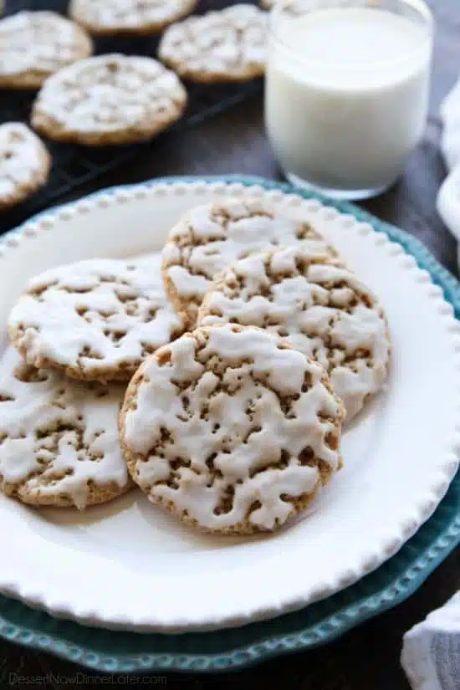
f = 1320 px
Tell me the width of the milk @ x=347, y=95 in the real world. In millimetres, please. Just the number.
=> 77
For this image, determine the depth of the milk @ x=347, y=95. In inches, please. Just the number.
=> 24.1
